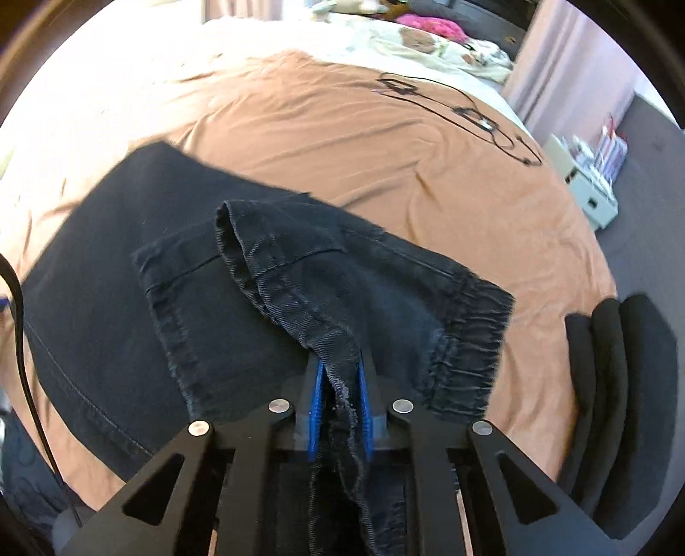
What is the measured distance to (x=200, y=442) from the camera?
0.204 ft

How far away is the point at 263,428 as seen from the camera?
0.073 m

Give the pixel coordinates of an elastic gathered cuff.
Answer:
(467, 342)

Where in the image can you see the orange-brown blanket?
(343, 141)

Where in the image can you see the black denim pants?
(300, 282)

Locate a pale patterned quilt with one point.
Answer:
(428,43)

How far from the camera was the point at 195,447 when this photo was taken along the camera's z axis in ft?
0.197

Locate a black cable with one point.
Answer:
(471, 116)

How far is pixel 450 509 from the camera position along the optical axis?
4.1 cm

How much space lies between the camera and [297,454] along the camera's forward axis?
70mm
